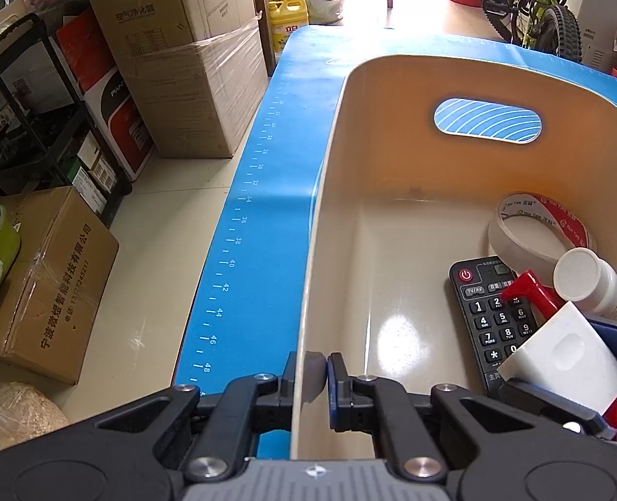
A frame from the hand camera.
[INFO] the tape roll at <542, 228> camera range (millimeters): 250
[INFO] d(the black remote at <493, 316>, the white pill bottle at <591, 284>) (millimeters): 66
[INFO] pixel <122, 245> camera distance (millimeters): 864
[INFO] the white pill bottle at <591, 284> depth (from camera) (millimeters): 153
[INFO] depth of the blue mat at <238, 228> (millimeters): 281
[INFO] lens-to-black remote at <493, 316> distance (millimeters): 201
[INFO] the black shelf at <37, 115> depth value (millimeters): 733
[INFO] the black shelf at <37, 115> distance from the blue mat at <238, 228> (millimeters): 882
